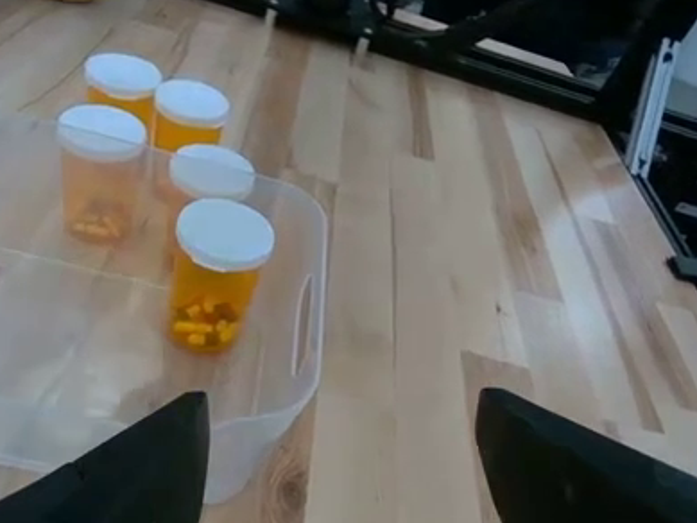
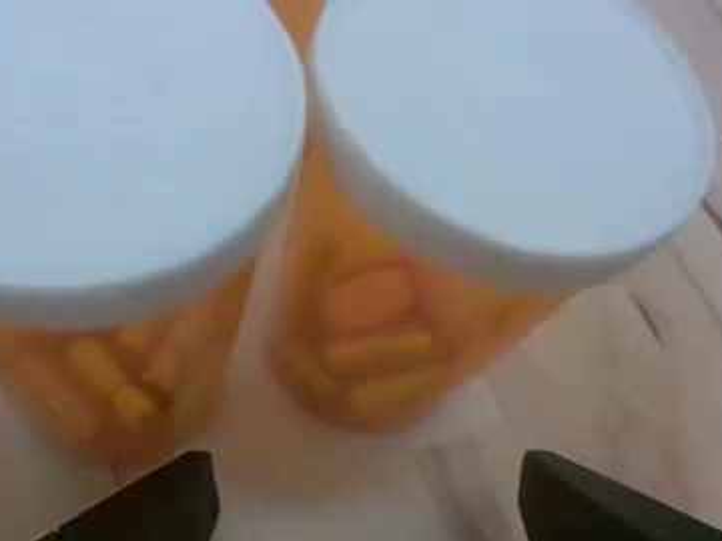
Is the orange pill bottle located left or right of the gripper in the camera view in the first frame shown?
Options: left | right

left

